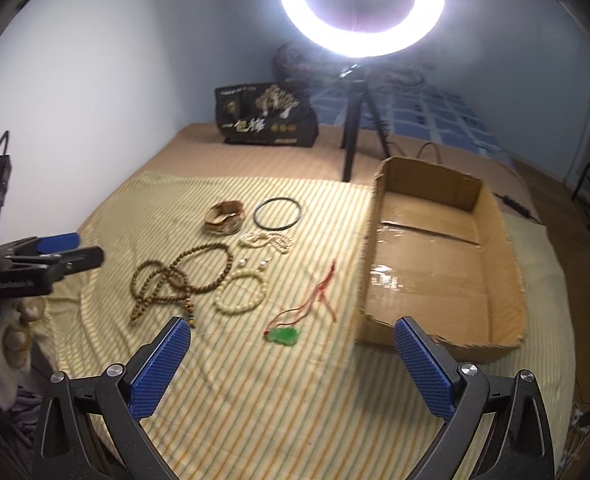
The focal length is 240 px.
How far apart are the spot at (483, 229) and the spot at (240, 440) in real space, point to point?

The distance separating the spot at (483, 229) and the spot at (240, 440) is roughly 0.382 meters.

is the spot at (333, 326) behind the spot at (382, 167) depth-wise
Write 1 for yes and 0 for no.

0

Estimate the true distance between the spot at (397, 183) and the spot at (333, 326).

A string stretched from the spot at (397, 183) to the spot at (333, 326) would measure 0.238 meters.

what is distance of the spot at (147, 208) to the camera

By my estimate, the spot at (147, 208) is 0.399 meters from the camera.

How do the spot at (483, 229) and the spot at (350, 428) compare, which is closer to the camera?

In the depth comparison of the spot at (483, 229) and the spot at (350, 428), the closer one is the spot at (350, 428).

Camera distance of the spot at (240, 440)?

Measured from the camera, the spot at (240, 440) is 0.155 meters away.

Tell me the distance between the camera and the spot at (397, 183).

The z-distance from the camera to the spot at (397, 183) is 0.339 meters.

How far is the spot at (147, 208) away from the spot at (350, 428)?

The Euclidean distance from the spot at (147, 208) to the spot at (350, 428) measures 0.467 meters.

